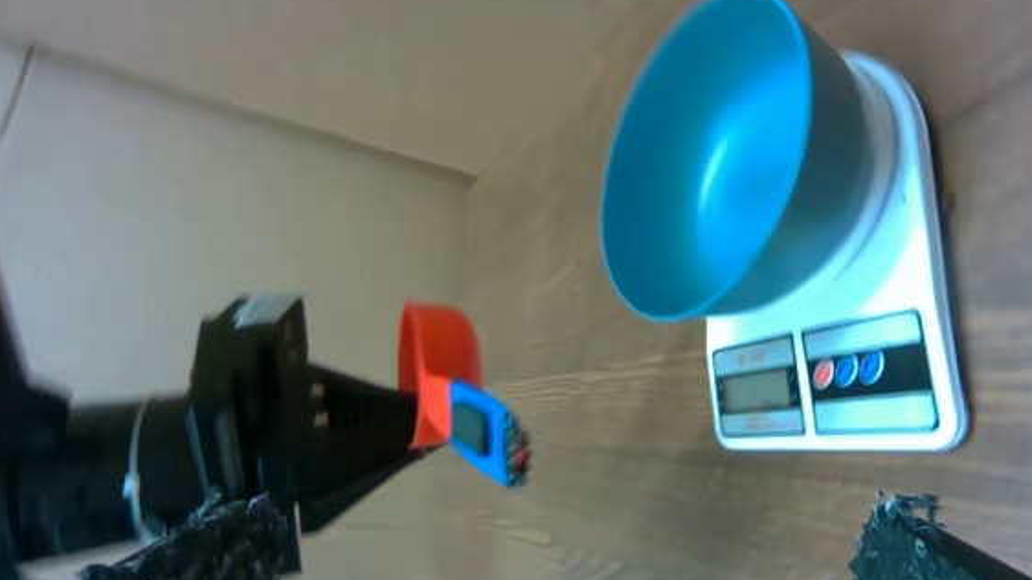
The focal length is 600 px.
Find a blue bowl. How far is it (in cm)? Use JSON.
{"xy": [737, 171], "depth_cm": 36.1}
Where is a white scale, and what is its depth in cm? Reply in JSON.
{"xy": [830, 362], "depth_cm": 30.6}
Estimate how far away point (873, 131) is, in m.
0.27
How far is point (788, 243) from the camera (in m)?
0.25
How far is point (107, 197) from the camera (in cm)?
82.3
